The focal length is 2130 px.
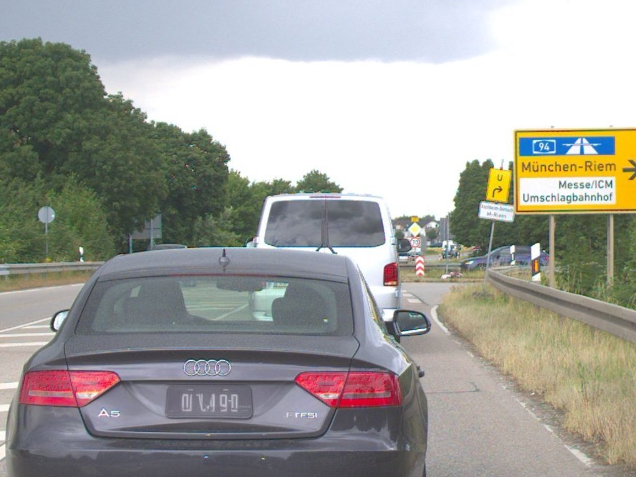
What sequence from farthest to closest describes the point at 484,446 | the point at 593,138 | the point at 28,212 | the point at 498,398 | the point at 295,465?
the point at 28,212
the point at 593,138
the point at 498,398
the point at 484,446
the point at 295,465

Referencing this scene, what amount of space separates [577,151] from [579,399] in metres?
20.3

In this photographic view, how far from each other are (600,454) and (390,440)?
19.8 feet

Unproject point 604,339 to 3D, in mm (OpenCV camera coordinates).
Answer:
(3165, 1105, 23462)

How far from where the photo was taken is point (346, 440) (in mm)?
8387

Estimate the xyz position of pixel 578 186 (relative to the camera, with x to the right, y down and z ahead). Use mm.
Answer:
(4594, -922, 37479)

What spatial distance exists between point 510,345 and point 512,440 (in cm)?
1023

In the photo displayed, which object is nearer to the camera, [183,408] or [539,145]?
[183,408]

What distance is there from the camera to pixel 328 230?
2545cm

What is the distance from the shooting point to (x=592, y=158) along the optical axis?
37459 mm

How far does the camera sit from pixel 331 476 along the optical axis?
8.30 m

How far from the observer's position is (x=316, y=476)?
27.2ft

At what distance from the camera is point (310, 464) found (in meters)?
8.21

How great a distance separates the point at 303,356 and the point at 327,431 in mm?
339

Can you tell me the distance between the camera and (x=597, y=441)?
48.7ft

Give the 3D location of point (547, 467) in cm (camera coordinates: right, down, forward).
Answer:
(144, 143, 1331)

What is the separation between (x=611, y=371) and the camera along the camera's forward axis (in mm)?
18968

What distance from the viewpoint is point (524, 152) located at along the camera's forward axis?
37.5 m

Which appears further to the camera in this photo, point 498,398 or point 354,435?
point 498,398

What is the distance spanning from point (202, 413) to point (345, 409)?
0.57 metres

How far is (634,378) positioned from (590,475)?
501cm

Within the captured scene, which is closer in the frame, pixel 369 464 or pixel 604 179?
pixel 369 464

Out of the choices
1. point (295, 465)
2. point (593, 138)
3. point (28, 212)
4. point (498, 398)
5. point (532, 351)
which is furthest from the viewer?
point (28, 212)
